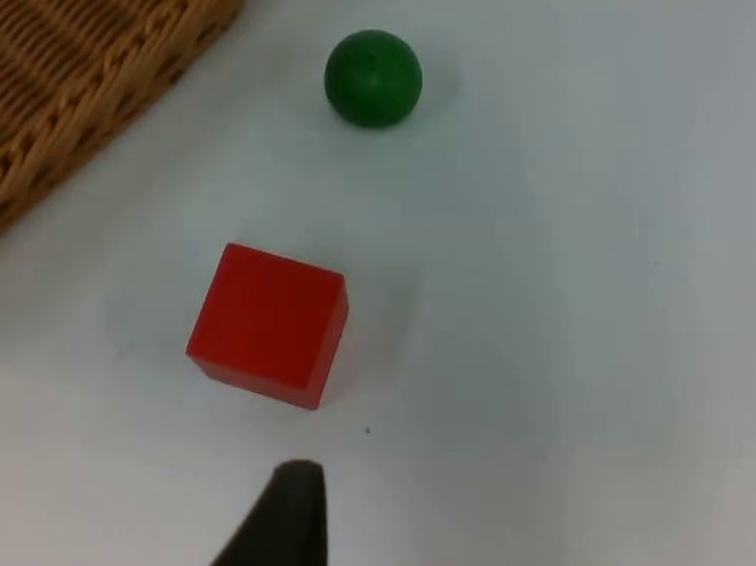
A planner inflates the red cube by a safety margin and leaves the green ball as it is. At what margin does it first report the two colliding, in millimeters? 84
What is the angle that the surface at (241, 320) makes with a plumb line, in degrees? 89
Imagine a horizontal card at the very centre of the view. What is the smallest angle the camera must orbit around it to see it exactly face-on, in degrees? 19
